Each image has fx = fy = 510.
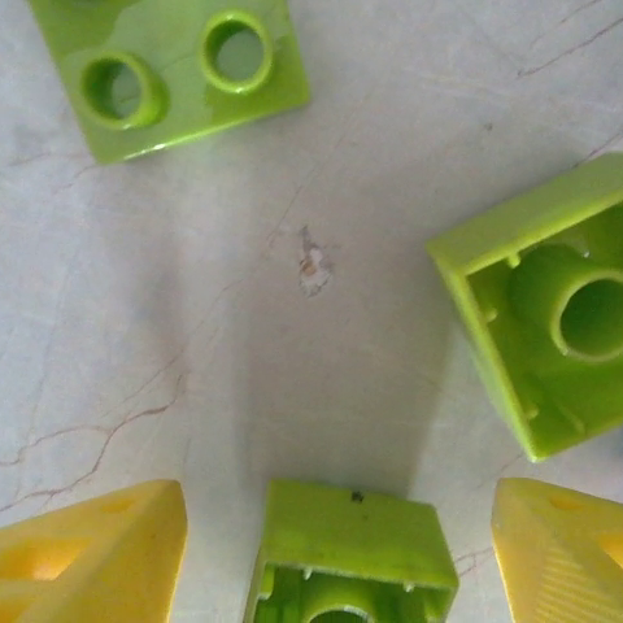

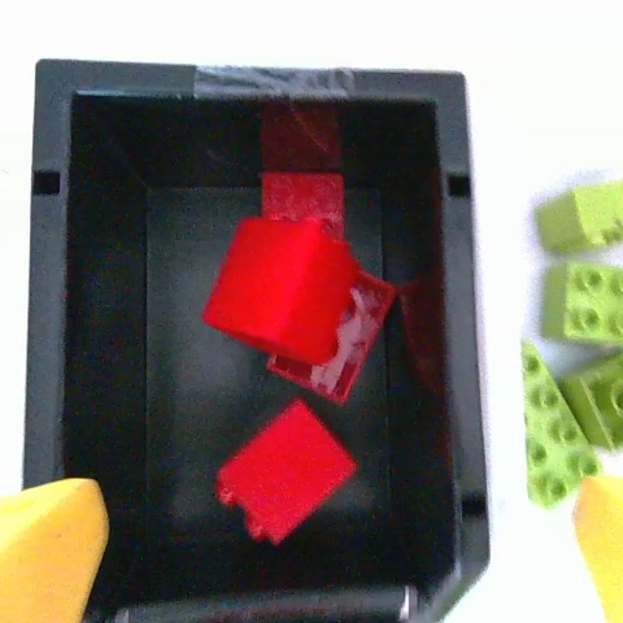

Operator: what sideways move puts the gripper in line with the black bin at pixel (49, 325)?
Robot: left by 74 millimetres
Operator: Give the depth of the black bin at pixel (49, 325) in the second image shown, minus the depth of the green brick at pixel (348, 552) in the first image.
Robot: 49 millimetres
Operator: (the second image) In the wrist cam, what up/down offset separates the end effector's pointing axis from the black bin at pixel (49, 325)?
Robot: up by 12 millimetres
